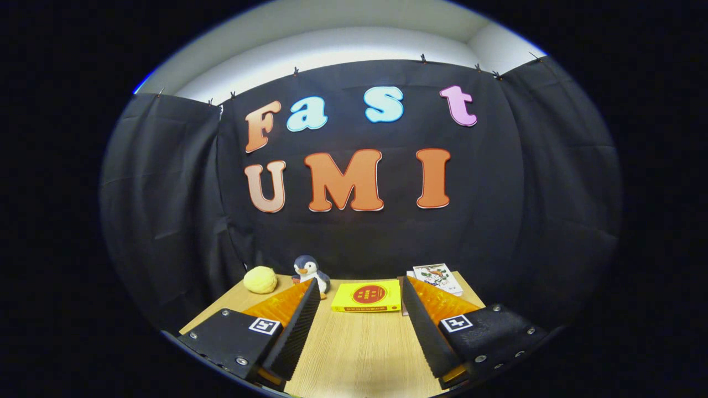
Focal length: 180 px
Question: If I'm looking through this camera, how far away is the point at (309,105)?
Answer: 33.3 in.

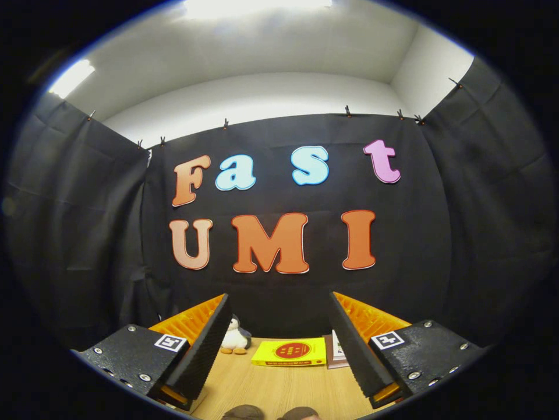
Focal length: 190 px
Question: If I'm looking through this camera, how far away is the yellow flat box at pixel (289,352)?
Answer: 20.1 in.

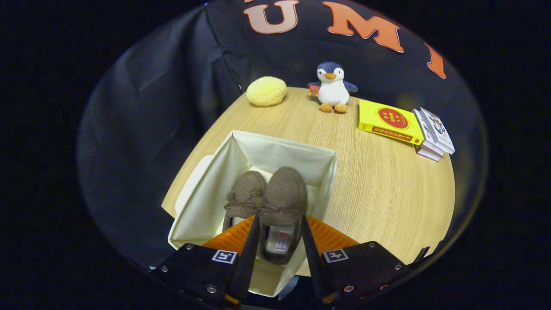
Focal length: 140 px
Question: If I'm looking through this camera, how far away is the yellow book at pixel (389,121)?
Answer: 15.2 in.

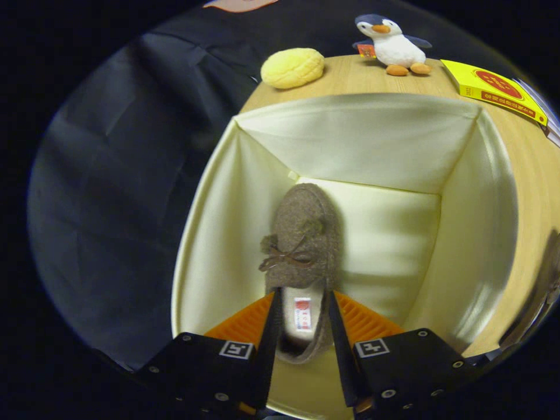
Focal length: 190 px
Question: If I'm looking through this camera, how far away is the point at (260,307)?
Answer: 4.8 in.

